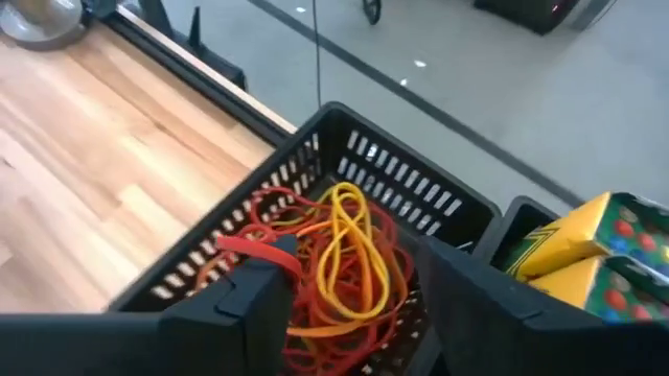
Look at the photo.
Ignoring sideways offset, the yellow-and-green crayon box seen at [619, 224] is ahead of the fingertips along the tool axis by 15 mm.
